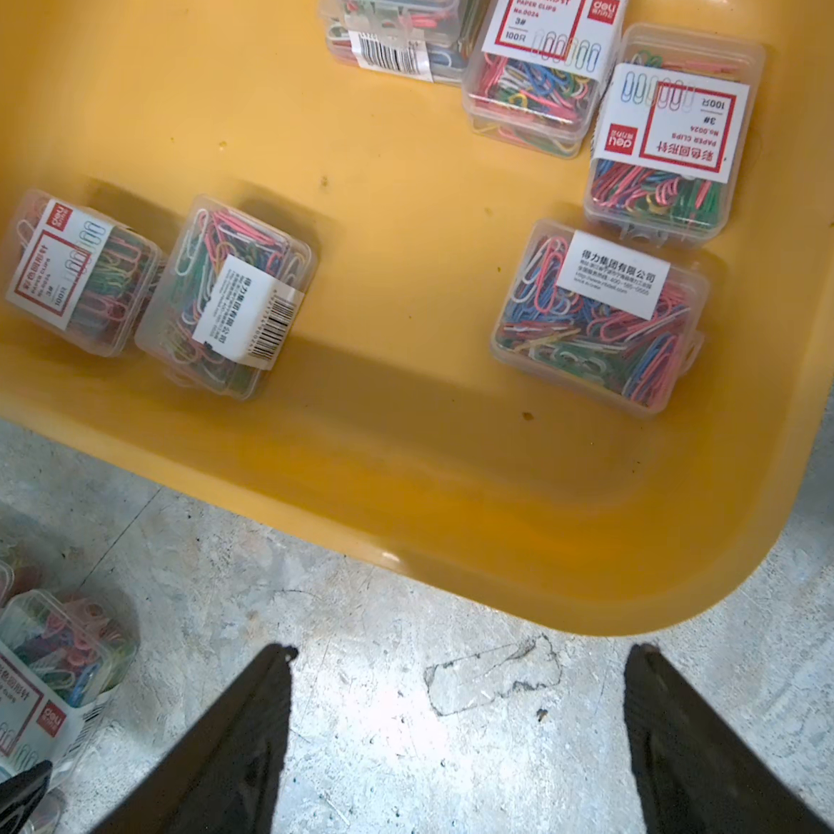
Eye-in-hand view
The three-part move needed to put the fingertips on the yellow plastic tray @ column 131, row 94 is 6.3 inches to the left, 4.3 inches up and 8.3 inches forward.
